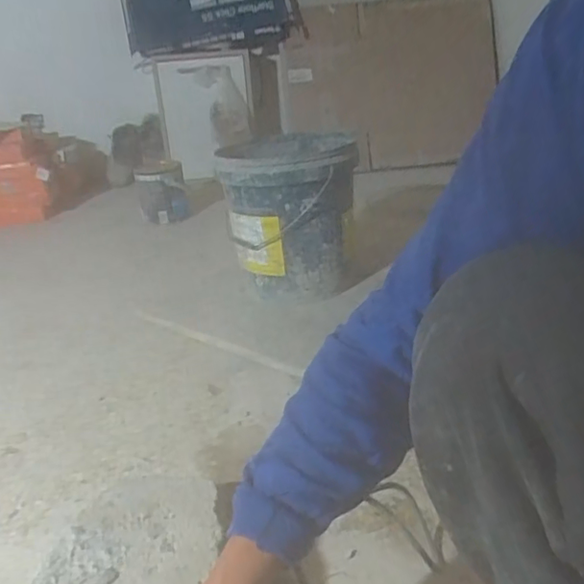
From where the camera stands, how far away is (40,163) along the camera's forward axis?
7.302ft

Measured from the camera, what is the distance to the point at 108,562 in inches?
23.09

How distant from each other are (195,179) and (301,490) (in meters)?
2.308

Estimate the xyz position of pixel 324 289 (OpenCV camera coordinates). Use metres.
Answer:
(0.073, -0.005, 1.311)

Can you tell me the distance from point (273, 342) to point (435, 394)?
908 mm

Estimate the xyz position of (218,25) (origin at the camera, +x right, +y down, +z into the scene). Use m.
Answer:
(-0.302, -1.095, 2.383)

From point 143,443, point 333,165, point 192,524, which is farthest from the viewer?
point 333,165

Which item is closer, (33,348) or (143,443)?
(143,443)

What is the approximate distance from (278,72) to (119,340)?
1902mm

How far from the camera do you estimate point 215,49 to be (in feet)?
8.172

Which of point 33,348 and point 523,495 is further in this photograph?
point 33,348

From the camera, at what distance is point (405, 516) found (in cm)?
73.5

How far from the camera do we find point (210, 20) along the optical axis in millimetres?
2421

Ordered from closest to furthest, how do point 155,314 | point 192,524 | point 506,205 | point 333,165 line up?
point 506,205, point 192,524, point 333,165, point 155,314

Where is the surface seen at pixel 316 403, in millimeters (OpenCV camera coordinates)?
(18, 81, 418)

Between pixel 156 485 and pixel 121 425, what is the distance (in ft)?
1.014

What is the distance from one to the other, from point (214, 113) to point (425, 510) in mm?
2375

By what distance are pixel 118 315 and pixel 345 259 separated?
1.838ft

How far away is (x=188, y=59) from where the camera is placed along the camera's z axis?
8.527 ft

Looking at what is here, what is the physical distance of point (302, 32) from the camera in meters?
2.155

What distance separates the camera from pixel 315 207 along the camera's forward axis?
1190 mm

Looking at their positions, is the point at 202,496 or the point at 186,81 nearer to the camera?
the point at 202,496

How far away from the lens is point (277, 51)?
256.9 centimetres
